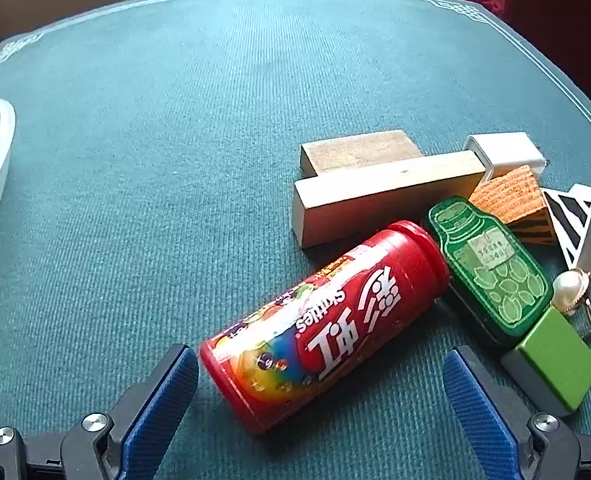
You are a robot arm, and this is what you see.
Q1. How far does the camera sit from the point at (137, 6) (cm)? Roughly is fine. Tell me briefly.
A1. About 36 centimetres.

Q2. What distance is there between the point at (159, 275) and the point at (264, 84) (cm)? Roughly is fine. Tell me briefly.
A2. Somewhere around 15 centimetres.

Q3. Report the point-to-point distance between the point at (376, 124) and the point at (511, 344). Give it in cm. Roughly is fine. Tell me briefly.
A3. About 15 centimetres.

Q4. what depth is the point at (91, 80) at
Give it in cm. Roughly is fine. Tell me briefly.
A4. Around 25 centimetres.

Q5. Find the depth of the point at (159, 275). Give it in cm. Roughly is fine. Tell me briefly.
A5. 15 centimetres.

